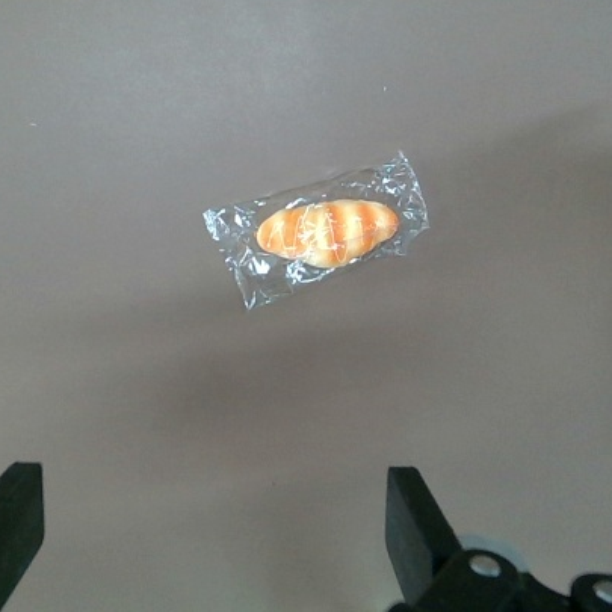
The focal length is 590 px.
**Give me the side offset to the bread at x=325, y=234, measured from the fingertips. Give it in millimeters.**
Estimate: 82 mm to the right.

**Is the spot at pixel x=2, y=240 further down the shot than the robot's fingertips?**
No.

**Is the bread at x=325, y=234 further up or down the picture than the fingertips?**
The bread at x=325, y=234 is further up in the picture.

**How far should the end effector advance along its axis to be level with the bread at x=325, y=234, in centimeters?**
39.6 cm more.

